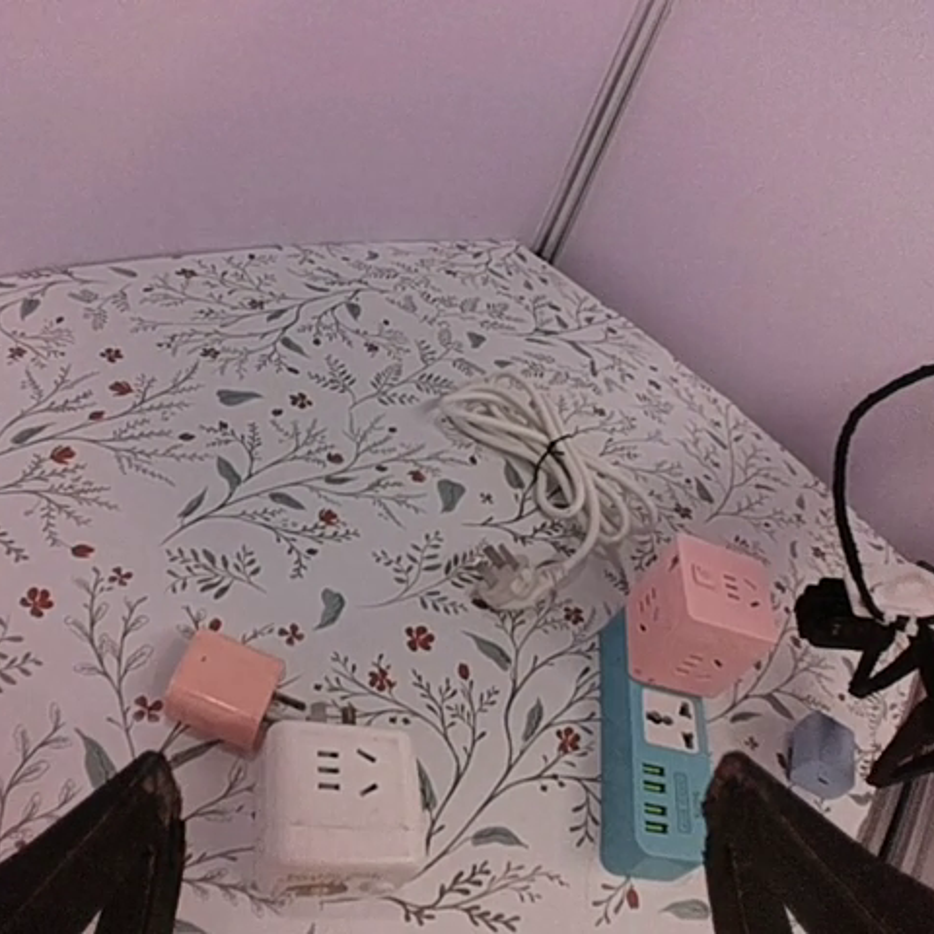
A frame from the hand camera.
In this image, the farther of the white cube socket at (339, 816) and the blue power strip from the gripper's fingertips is the blue power strip.
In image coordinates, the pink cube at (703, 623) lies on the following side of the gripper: right.
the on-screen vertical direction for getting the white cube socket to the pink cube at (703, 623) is up
